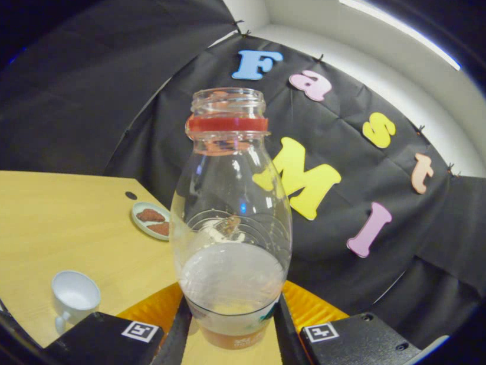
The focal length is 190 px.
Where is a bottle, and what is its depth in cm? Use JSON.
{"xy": [230, 240], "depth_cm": 7.9}
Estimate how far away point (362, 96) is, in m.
0.800
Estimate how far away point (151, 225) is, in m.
0.634
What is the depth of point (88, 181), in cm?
64.0
